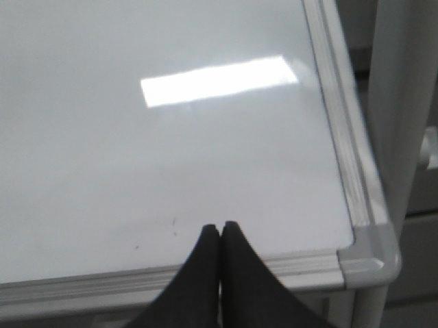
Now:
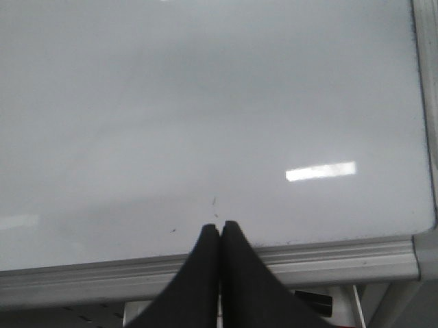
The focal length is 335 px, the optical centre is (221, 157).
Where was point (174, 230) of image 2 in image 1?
[139, 248]
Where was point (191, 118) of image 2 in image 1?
[162, 156]
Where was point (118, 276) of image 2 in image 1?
[83, 292]
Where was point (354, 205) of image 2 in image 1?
[290, 225]
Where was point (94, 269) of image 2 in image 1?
[62, 285]
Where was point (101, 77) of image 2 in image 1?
[94, 123]
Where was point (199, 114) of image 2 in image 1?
[169, 152]
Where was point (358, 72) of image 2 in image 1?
[287, 126]
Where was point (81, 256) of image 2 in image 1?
[52, 273]
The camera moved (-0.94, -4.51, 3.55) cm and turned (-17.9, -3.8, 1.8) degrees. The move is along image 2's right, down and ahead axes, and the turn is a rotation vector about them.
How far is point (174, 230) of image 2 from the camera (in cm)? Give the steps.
Match in image 1: (139, 248)
Lens distortion: small
With the camera's turn undone = (139, 248) rotated by (17.9, 3.8, -1.8) degrees = (166, 143)
Disparity in y = 143 - 230 = -87 px
Pixels from centre = 143 - 157 = -14 px
Depth = (focal length * move down - pixels from centre * move ahead) / disparity = (335 * (-4.51) - (-14) * 3.55) / (-87) = (-1510.85 - (-49.7)) / (-87) = -1461.15 / (-87) = 16.8 cm
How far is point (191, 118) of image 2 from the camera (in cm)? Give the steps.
Match in image 1: (162, 156)
Lens distortion: small
With the camera's turn undone = (162, 156) rotated by (17.9, 3.8, -1.8) degrees = (181, 50)
Disparity in y = 50 - 118 = -68 px
Pixels from centre = 50 - 157 = -107 px
Depth = (focal length * move down - pixels from centre * move ahead) / disparity = (335 * (-4.51) - (-107) * 3.55) / (-68) = (-1510.85 - (-379.85)) / (-68) = -1131 / (-68) = 16.6 cm
